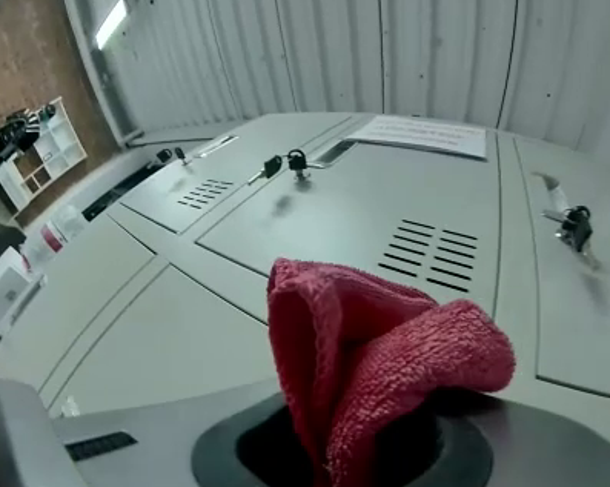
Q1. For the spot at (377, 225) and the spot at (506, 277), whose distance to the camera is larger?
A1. spot at (377, 225)

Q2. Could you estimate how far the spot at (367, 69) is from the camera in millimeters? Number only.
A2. 1206

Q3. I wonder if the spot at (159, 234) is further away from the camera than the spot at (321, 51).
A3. No.

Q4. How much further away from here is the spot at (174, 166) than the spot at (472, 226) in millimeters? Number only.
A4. 290

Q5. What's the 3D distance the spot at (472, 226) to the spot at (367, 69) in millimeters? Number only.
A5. 1492

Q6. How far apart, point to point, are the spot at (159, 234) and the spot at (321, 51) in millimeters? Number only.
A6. 1622

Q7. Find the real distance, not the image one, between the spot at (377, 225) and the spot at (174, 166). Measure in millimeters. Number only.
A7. 446

